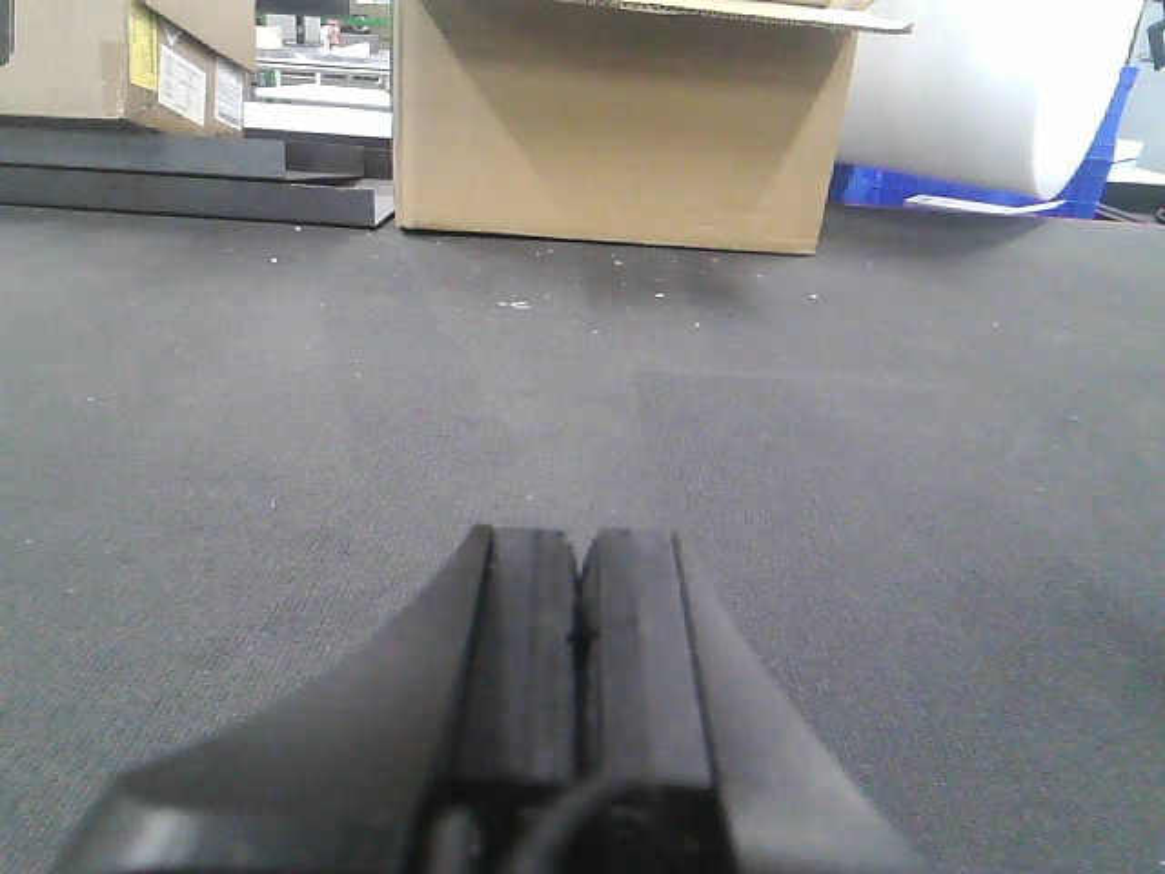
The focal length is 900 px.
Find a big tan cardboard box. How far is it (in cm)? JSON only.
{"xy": [681, 126], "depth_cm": 90.9}
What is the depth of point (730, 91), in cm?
90.2
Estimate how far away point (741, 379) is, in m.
0.61
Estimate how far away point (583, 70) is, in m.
0.88
